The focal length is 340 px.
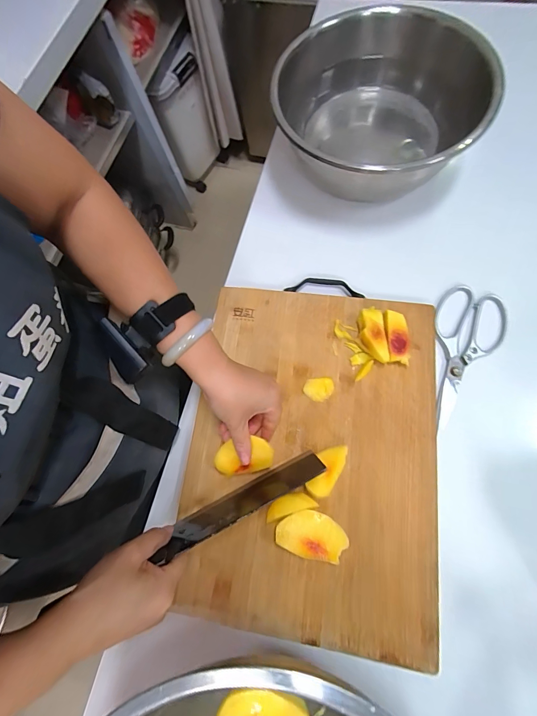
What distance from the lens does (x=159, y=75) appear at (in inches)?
43.10

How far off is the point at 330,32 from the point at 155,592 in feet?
2.426

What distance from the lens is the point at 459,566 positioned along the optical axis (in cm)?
40.5

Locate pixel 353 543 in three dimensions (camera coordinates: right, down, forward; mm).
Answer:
(93, 201, 391)

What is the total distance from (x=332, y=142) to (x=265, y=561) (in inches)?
24.67

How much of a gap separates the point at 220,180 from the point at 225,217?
18.0cm

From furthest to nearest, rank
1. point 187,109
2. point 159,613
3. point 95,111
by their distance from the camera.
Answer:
point 187,109 → point 95,111 → point 159,613

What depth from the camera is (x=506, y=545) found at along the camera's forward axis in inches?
16.18

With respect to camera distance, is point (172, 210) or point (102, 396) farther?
point (172, 210)

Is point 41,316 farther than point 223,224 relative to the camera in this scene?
No

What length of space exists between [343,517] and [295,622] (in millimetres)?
119

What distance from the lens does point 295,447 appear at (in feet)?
1.392

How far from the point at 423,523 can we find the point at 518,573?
0.119m

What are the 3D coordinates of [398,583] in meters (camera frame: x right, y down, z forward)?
(0.136, 0.234, 0.378)

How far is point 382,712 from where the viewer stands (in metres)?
0.257

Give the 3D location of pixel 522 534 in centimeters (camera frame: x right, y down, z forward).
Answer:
(29.4, 20.1, 41.6)

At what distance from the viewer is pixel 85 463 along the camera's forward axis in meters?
0.306

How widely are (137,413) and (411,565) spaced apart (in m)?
0.330

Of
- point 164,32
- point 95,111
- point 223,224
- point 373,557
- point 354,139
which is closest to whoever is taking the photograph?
point 373,557

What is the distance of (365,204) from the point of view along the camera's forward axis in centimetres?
51.5

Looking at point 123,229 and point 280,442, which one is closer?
point 123,229

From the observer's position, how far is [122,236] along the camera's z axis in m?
0.302

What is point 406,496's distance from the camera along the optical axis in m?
0.403
